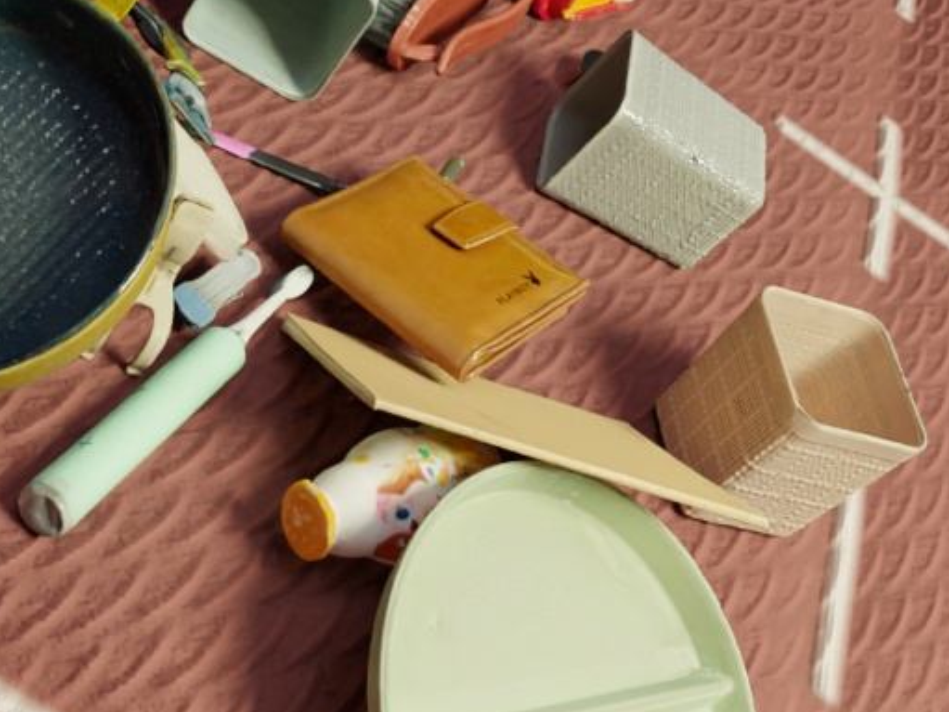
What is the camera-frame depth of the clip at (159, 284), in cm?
78.8
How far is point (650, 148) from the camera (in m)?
1.01
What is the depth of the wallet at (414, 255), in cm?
89.7
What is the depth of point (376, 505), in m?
0.76
